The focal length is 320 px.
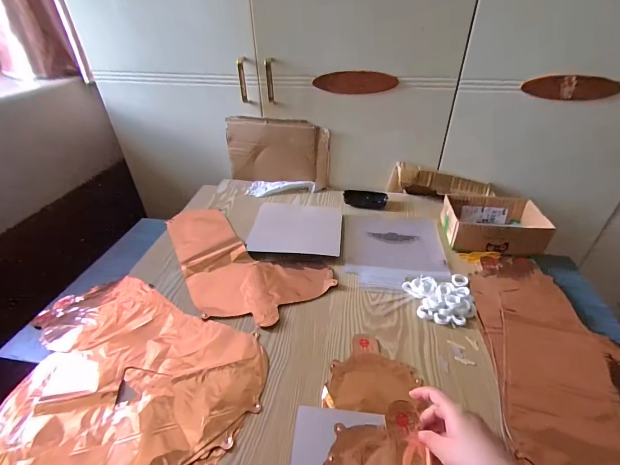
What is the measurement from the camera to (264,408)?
0.42 metres

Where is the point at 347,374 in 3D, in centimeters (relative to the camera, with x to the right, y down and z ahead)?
(5.5, 20.4, 45.8)

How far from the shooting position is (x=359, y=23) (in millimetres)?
700

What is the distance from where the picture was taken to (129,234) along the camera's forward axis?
0.81 meters

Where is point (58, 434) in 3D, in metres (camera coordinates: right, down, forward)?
(-0.310, 0.249, 0.396)

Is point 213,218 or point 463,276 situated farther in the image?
point 213,218

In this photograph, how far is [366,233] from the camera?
0.74 metres

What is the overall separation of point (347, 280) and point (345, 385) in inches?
8.06

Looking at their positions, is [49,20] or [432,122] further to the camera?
[49,20]

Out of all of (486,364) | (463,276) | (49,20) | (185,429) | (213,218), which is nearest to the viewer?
(185,429)

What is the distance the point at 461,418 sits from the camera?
33.1 centimetres

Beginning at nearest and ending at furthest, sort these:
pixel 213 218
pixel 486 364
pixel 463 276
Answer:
1. pixel 486 364
2. pixel 463 276
3. pixel 213 218

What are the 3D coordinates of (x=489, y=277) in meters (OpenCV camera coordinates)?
(0.344, 0.086, 0.609)

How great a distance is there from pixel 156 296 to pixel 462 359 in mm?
523

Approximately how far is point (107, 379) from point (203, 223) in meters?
0.39

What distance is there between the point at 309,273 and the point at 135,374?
32.3 centimetres

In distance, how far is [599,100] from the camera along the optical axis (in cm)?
69.7

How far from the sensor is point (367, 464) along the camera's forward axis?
1.184 ft

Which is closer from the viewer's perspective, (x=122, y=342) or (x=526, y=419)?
(x=526, y=419)

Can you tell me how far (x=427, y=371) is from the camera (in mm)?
460

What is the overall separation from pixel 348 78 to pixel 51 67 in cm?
98.5

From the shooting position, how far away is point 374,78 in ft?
2.52

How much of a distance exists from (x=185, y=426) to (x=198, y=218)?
493 millimetres
